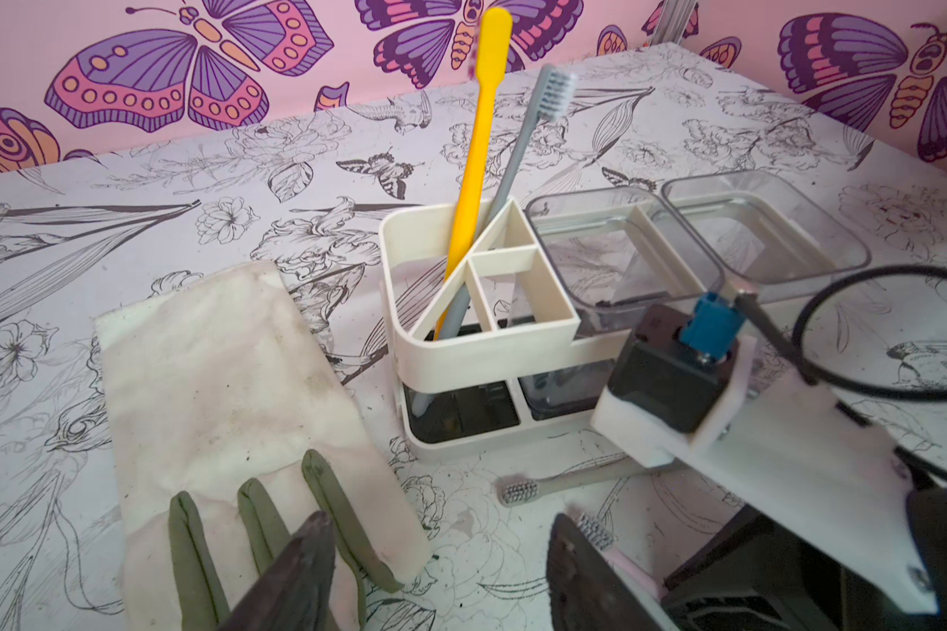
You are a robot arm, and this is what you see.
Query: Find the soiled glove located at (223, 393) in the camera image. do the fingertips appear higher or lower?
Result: The fingertips are lower in the camera image.
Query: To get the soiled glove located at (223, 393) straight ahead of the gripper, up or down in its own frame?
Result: Move down.
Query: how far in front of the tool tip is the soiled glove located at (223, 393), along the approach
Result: 132 mm along the approach axis.
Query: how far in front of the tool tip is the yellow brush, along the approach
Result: 126 mm along the approach axis.
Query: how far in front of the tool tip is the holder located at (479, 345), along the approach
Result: 60 mm along the approach axis.
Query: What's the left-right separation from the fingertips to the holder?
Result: Just about 14 mm right.
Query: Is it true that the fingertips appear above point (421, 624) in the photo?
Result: Yes.
